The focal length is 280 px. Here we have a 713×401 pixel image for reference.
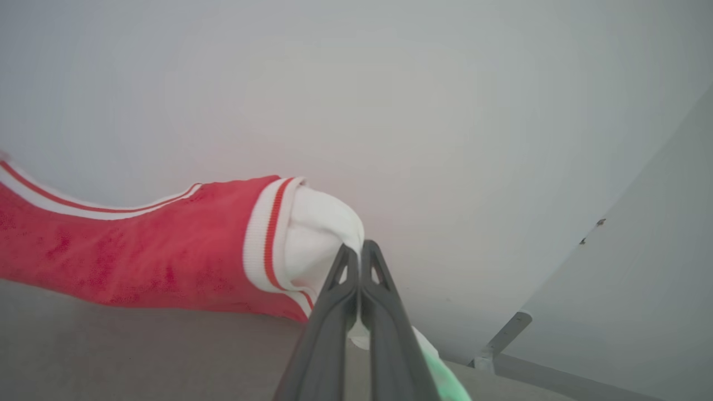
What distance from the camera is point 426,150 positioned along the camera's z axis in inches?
11.53

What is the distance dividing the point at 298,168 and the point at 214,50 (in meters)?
0.145

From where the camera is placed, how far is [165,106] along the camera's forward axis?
30.8cm

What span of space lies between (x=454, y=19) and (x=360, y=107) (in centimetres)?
10.8

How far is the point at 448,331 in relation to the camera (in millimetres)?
482

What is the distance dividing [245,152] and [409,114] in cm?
19.4

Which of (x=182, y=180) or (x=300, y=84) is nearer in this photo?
(x=300, y=84)

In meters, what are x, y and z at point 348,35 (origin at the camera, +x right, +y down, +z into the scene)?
(-0.005, -0.145, 0.241)

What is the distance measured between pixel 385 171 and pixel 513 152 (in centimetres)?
13.4

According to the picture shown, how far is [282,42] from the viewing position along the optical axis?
253 millimetres

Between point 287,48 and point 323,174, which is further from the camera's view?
point 323,174

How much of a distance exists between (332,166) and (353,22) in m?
0.145

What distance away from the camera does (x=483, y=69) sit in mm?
241

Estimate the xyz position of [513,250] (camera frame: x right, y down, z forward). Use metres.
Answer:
(0.207, 0.067, 0.357)

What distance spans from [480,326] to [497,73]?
40.4 centimetres

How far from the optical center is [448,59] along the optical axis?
241mm

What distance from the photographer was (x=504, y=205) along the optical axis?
0.319 metres

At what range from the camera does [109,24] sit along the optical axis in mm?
263

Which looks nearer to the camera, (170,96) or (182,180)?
(170,96)

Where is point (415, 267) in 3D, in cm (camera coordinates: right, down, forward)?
(8.9, 9.9, 40.0)

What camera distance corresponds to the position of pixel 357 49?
0.810 ft
